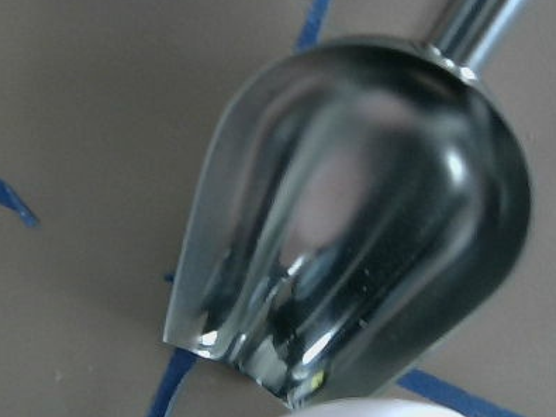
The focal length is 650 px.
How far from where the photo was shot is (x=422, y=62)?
7.40 inches

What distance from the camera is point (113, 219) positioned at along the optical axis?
0.838 ft

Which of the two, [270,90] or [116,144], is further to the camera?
[116,144]

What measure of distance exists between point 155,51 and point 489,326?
0.157m

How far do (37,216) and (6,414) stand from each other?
93 mm

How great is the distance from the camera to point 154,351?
0.881 ft

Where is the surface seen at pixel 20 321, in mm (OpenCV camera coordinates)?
(-106, 46, 276)

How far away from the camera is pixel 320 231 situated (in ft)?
0.715

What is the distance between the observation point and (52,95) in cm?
24.6

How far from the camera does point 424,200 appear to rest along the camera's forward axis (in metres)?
0.206

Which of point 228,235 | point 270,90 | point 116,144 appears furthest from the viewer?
point 116,144

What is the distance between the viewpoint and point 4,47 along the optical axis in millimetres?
245

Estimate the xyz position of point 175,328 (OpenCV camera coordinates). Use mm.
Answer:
(-37, 44, 242)

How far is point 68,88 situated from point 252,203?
0.280 ft

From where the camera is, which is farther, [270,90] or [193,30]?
[193,30]

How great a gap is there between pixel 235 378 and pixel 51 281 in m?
0.084

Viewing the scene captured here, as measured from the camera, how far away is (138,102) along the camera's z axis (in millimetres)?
241

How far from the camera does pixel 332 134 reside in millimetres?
206

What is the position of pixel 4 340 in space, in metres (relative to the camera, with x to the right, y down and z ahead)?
(-0.113, 0.055, 0.280)

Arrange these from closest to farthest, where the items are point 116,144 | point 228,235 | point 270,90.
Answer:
point 270,90 → point 228,235 → point 116,144

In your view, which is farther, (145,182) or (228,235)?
(145,182)

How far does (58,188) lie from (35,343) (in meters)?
0.069

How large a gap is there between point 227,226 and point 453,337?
9.5 cm
